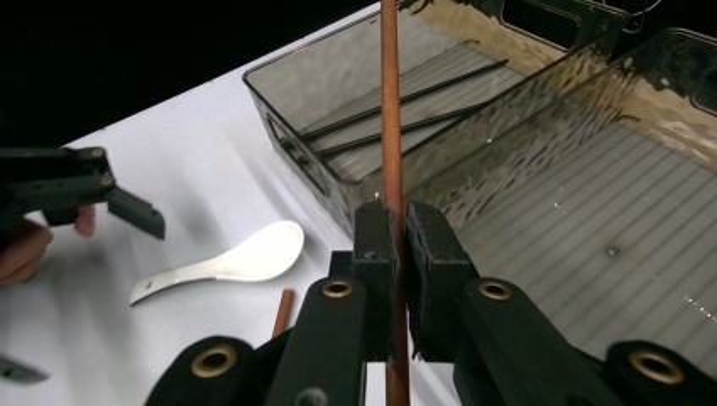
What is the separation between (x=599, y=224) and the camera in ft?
0.82

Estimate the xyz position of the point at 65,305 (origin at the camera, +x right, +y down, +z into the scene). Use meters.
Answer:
(-0.217, 0.076, 0.271)

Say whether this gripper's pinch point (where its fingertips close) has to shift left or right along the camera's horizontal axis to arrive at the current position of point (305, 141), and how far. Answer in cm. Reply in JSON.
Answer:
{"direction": "left", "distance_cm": 4.2}

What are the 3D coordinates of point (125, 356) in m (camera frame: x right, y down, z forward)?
(-0.153, 0.101, 0.240)

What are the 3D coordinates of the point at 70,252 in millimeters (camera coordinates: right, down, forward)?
(-237, 41, 300)

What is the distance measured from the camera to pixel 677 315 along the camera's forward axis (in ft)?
0.69

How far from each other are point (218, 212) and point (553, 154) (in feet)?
0.89

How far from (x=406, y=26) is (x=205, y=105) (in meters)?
0.23

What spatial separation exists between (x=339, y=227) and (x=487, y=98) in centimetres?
19.2

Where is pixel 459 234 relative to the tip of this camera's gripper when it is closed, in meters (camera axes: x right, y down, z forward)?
(0.063, 0.016, 0.149)

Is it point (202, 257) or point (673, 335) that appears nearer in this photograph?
point (673, 335)

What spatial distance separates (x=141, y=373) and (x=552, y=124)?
12.29 inches

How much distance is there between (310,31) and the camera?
1.657 ft

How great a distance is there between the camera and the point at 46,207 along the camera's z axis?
221 millimetres

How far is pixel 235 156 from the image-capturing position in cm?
34.6

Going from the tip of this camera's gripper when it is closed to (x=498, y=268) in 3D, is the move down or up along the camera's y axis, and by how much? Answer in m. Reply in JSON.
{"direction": "down", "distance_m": 0.036}

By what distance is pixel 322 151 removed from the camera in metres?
0.33

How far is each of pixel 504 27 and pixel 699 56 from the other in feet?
0.54

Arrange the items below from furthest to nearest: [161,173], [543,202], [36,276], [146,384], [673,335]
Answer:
[161,173], [36,276], [543,202], [146,384], [673,335]

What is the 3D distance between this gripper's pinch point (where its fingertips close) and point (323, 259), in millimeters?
159

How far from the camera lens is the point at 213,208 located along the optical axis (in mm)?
309

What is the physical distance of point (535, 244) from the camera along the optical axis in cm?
24.9

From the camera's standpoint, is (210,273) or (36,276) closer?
(210,273)

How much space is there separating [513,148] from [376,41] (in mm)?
180

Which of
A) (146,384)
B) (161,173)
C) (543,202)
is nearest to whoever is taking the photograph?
(146,384)

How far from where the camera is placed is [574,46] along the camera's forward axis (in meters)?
0.32

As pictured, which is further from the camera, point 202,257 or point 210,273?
point 202,257
